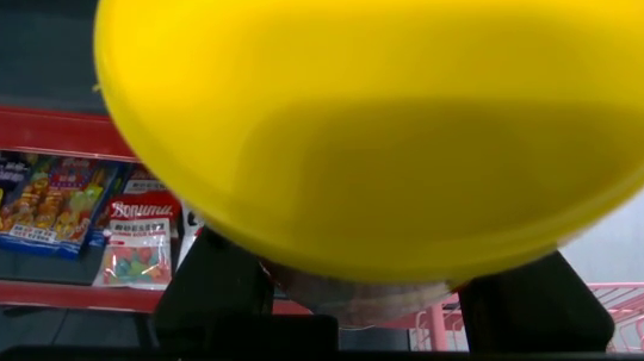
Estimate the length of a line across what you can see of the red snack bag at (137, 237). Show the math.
Physical size ≈ 15.8 cm
Edge pixels: (131, 286), (144, 195)
Apparent size = √((144 - 131)² + (286 - 195)²) = 92 px
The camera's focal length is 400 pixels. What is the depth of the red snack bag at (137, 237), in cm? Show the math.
Depth = focal length · physical size / apparent size = 400 · 15.8 / 92 = 68.7 cm
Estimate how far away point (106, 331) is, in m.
0.957
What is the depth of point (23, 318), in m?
0.956
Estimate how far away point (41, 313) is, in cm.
97.3
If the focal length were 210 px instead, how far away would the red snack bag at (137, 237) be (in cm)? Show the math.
Depth = focal length · physical size / apparent size = 210 · 15.8 / 92 = 36.1 cm
